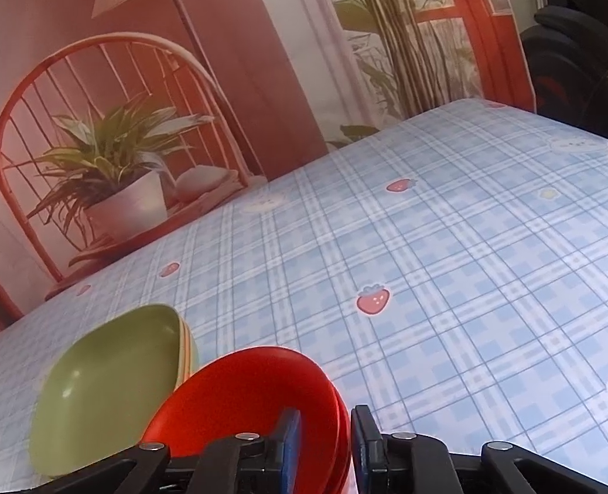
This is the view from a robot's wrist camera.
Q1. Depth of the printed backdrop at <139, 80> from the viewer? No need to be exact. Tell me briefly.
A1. The range from the camera to the printed backdrop at <139, 80> is 0.59 m.

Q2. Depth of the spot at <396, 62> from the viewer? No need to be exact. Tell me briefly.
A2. The range from the camera to the spot at <396, 62> is 0.64 m.

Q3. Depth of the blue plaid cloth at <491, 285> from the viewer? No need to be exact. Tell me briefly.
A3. The range from the camera to the blue plaid cloth at <491, 285> is 0.27 m.

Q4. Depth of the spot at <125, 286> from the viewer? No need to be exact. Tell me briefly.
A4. The range from the camera to the spot at <125, 286> is 0.51 m.

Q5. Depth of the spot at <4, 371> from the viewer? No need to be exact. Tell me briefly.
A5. The range from the camera to the spot at <4, 371> is 0.49 m.

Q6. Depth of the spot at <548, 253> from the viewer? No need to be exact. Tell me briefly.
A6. The range from the camera to the spot at <548, 253> is 0.27 m.

